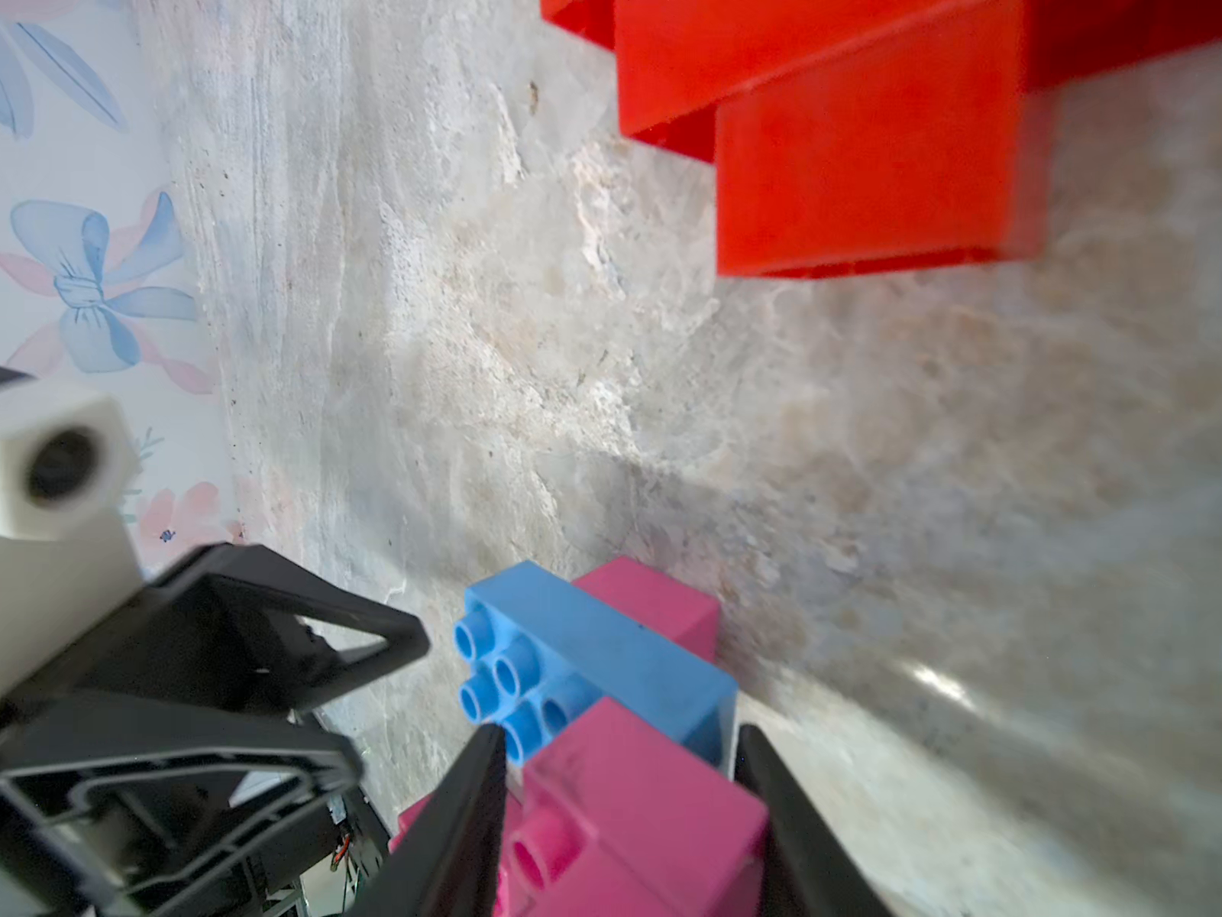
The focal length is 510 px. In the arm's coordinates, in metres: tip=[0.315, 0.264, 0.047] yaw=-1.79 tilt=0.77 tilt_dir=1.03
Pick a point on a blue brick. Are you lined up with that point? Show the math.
Blue brick: at (555, 651)
Spot straight below the gripper: (732, 666)
Offset right in the image: about -0.016 m
Offset up in the image: about 0.014 m
Image right, in the arm's axes = (cos(yaw), sin(yaw)) = (cos(-1.79), sin(-1.79)) = (-0.217, -0.976)
Image up, in the arm's axes = (-sin(yaw), cos(yaw)) = (0.976, -0.217)
Move = offset right * image right + offset up * image up = -0.016 * (-0.217, -0.976) + 0.014 * (0.976, -0.217) = (0.017, 0.013) m
Goal = tip + move = (0.315, 0.264) + (0.017, 0.013) = (0.332, 0.277) m
Length of the move = sqrt(0.017^2 + 0.013^2) = 0.021 m
Lined up (within 0.02 m)? 0.021 >= 0.02, so no
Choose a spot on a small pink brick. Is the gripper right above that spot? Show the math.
Small pink brick: at (637, 590)
Spot straight below the gripper: (732, 666)
Offset right in the image: about -0.021 m
Offset up in the image: about 0.015 m
Image right, in the arm's axes = (cos(yaw), sin(yaw)) = (cos(-1.79), sin(-1.79)) = (-0.217, -0.976)
Image up, in the arm's axes = (-sin(yaw), cos(yaw)) = (0.976, -0.217)
Move = offset right * image right + offset up * image up = -0.021 * (-0.217, -0.976) + 0.015 * (0.976, -0.217) = (0.019, 0.017) m
Goal = tip + move = (0.315, 0.264) + (0.019, 0.017) = (0.334, 0.281) m
Length of the move = sqrt(0.019^2 + 0.017^2) = 0.025 m
Lined up (within 0.02 m)? 0.025 >= 0.02, so no
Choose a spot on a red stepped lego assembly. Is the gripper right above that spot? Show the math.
Red stepped lego assembly: at (866, 116)
Spot straight below the gripper: (732, 666)
Offset right in the image: about 0.032 m
Offset up in the image: about 0.091 m
Image right, in the arm's axes = (cos(yaw), sin(yaw)) = (cos(-1.79), sin(-1.79)) = (-0.217, -0.976)
Image up, in the arm's axes = (-sin(yaw), cos(yaw)) = (0.976, -0.217)
Move = offset right * image right + offset up * image up = 0.032 * (-0.217, -0.976) + 0.091 * (0.976, -0.217) = (0.082, -0.051) m
Goal = tip + move = (0.315, 0.264) + (0.082, -0.051) = (0.397, 0.213) m
Length of the move = sqrt(0.082^2 + (-0.051)^2) = 0.097 m
Lined up (within 0.02 m)? 0.097 >= 0.02, so no
